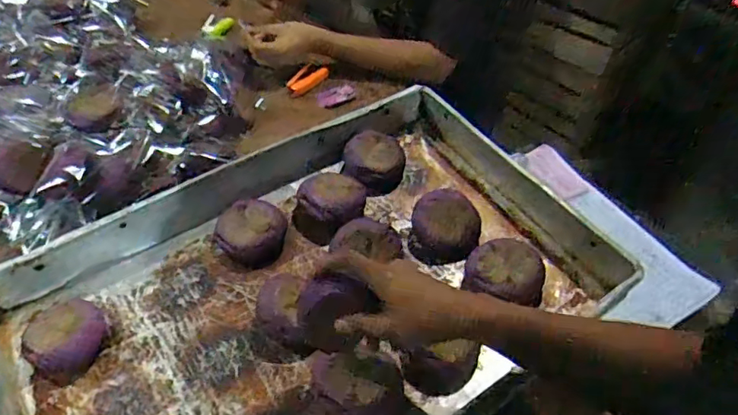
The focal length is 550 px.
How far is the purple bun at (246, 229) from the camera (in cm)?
68.4
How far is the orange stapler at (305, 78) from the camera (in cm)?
108.2
